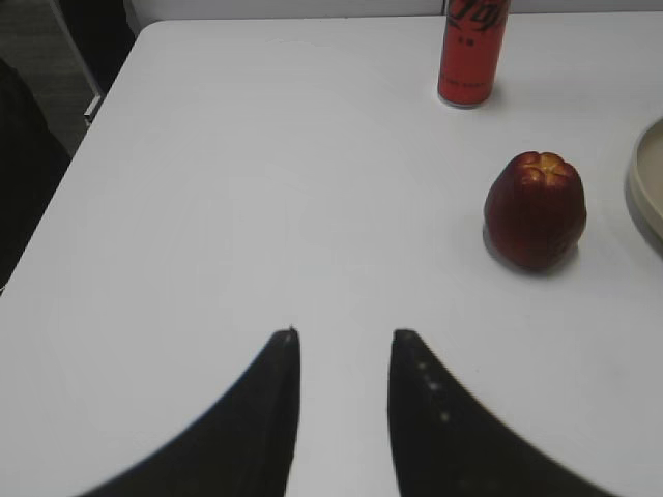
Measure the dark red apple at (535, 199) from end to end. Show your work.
Physical size ≈ 8.9 cm
Edges: (532, 274), (538, 153)
Apparent size = √((538 - 532)² + (274 - 153)²) = 121 px
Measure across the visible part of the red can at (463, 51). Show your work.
Physical size ≈ 5.2 cm
Edges: (442, 49), (499, 55)
Apparent size = √((499 - 442)² + (55 - 49)²) = 57 px
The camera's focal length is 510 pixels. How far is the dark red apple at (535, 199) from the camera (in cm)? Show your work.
Depth = focal length · physical size / apparent size = 510 · 8.9 / 121 = 37.5 cm
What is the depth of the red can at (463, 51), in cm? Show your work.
Depth = focal length · physical size / apparent size = 510 · 5.2 / 57 = 46.5 cm
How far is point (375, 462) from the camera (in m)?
0.306
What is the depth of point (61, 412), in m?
0.325
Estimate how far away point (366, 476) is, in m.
0.301
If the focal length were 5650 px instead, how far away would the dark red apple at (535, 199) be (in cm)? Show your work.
Depth = focal length · physical size / apparent size = 5650 · 8.9 / 121 = 415.6 cm
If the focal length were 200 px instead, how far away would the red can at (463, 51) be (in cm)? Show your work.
Depth = focal length · physical size / apparent size = 200 · 5.2 / 57 = 18.2 cm
